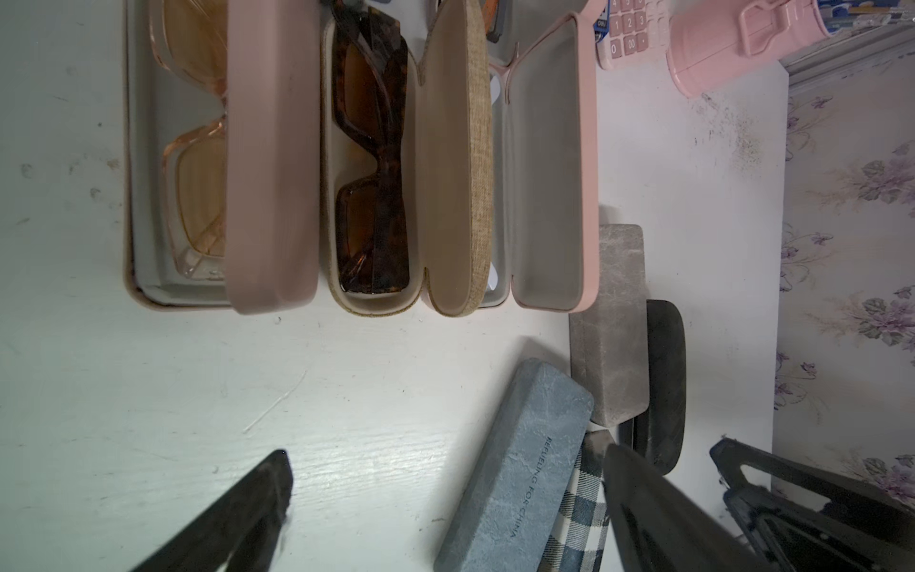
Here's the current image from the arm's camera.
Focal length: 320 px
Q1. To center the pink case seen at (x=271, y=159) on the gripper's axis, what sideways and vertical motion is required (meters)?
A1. Left 0.064 m and up 0.073 m.

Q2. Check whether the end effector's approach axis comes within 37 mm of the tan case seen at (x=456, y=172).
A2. No.

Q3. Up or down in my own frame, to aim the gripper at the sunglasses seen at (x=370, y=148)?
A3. Up.

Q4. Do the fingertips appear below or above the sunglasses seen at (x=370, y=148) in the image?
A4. Below.

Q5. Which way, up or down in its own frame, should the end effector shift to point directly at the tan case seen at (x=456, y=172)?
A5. Up.

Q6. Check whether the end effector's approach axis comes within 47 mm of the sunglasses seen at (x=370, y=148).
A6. No.

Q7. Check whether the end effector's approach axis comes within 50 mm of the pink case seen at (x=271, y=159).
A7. No.

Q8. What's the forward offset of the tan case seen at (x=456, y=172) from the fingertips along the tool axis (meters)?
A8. 0.111 m.

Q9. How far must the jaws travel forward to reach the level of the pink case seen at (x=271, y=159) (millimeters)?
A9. 57 mm.

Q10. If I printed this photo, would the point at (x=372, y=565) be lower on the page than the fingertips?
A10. Yes.

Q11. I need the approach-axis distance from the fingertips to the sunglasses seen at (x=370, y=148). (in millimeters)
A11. 136 mm.

